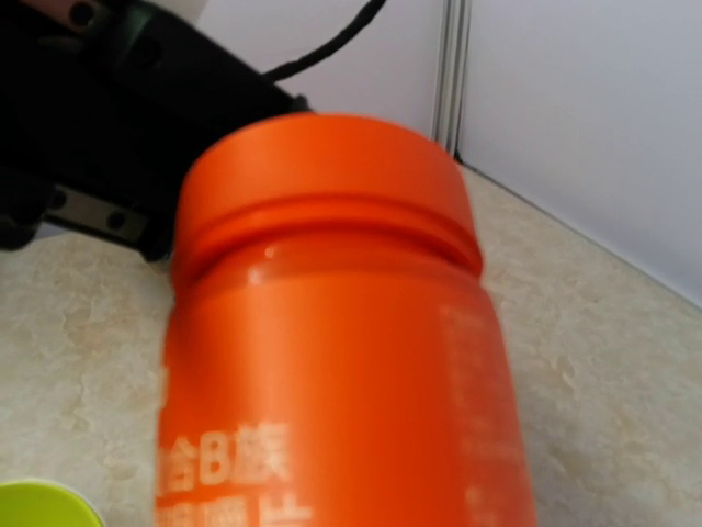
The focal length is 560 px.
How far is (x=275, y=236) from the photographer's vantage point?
0.067 m

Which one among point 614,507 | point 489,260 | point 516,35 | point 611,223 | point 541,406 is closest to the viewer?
point 614,507

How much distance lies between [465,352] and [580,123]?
2.304 feet

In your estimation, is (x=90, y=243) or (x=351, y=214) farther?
(x=90, y=243)

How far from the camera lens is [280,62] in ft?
2.396

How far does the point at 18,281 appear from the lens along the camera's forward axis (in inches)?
21.83

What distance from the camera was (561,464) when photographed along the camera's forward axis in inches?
14.72

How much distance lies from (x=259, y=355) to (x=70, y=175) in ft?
0.326

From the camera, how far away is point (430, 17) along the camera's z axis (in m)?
0.808

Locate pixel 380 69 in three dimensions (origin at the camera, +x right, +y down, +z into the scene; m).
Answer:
(0.052, -0.290, 0.812)

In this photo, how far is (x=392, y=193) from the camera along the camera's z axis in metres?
0.069

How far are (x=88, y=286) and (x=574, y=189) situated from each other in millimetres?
606

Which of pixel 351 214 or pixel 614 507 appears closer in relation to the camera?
pixel 351 214

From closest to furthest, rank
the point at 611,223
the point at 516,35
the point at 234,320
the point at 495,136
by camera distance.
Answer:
1. the point at 234,320
2. the point at 611,223
3. the point at 516,35
4. the point at 495,136

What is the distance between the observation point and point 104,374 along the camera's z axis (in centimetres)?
44.1

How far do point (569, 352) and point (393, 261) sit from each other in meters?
0.465

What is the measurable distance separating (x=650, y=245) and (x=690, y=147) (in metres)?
0.129

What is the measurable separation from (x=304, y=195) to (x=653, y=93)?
0.639 m

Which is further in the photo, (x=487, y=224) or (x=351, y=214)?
(x=487, y=224)

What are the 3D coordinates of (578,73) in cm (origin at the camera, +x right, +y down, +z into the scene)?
(29.5, -24.1, 65.6)

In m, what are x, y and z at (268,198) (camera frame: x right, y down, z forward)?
(-0.009, -0.008, 0.068)

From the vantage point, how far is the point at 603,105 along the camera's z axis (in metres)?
0.634

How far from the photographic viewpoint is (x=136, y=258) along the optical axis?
23.57 inches
